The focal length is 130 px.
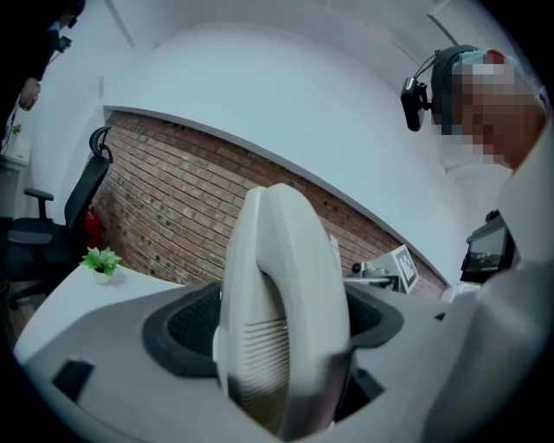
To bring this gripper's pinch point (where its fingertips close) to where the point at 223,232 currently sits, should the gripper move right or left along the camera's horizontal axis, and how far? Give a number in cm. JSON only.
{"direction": "left", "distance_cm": 30.4}

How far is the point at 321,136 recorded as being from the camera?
2.050ft

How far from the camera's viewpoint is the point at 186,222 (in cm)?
65.6

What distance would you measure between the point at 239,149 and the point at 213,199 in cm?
33.4

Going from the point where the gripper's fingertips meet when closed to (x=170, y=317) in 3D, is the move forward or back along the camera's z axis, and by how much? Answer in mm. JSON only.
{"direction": "back", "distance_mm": 75}

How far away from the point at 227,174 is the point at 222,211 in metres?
0.21

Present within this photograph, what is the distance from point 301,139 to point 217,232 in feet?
2.19

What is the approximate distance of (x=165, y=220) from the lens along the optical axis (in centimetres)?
63.5

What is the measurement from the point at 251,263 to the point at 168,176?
0.92m

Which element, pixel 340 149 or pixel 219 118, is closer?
pixel 219 118

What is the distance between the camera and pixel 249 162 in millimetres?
713

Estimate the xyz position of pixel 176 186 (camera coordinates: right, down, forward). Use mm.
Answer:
(-601, -204, 649)

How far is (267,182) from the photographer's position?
72.7 centimetres

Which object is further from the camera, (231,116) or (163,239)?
(163,239)

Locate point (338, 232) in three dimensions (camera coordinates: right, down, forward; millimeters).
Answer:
(385, 74, 790)

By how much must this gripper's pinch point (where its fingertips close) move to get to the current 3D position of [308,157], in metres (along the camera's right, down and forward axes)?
(0.148, -0.377, 0.505)

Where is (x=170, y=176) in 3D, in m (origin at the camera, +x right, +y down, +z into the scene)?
(-0.648, -0.273, 0.644)

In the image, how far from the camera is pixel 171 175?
0.64 metres

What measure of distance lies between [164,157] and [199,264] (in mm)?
716

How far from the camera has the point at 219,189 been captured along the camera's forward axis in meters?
0.69

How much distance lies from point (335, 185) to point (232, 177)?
563mm

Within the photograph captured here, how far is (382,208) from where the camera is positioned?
26.99 inches

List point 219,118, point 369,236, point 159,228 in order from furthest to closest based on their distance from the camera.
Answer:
1. point 369,236
2. point 159,228
3. point 219,118

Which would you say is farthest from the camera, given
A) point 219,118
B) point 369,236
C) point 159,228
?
point 369,236

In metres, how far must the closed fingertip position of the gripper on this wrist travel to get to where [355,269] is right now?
0.15

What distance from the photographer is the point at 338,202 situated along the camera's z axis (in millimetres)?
791

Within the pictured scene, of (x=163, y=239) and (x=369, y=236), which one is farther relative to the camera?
(x=369, y=236)
